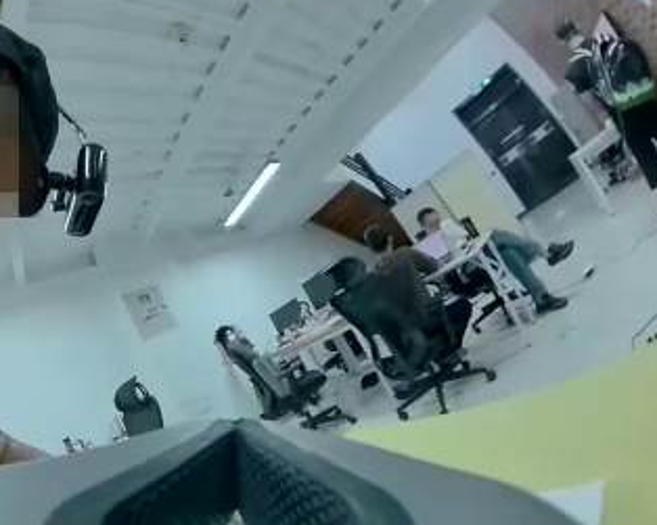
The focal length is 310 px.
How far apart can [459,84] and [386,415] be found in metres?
8.260

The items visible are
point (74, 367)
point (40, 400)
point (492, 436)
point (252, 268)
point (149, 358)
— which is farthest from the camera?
point (252, 268)

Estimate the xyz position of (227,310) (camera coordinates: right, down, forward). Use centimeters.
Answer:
(-131.2, 64.0, 396.0)

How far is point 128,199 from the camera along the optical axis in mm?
2890

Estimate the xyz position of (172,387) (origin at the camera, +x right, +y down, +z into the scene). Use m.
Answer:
(-1.648, 1.406, 3.006)

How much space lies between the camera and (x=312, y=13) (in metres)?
2.297

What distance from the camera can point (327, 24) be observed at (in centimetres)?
251.9

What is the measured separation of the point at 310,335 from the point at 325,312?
421 mm

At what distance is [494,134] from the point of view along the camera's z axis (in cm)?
779.4

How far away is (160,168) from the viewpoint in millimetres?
2821

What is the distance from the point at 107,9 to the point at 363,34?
8.134ft

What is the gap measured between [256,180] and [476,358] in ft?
9.060

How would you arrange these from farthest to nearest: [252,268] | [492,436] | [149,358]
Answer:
[252,268]
[149,358]
[492,436]

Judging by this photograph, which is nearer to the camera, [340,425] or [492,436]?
[492,436]

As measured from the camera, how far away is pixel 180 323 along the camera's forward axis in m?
3.435

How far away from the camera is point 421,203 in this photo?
5.985m

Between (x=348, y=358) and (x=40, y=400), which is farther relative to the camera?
(x=348, y=358)

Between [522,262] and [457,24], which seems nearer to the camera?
[522,262]

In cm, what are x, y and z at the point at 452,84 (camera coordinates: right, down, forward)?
(335.4, -443.9, 768.1)

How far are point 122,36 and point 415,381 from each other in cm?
309.1

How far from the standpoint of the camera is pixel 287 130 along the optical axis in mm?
3779

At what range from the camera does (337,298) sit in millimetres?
2094

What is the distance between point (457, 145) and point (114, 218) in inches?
304.77
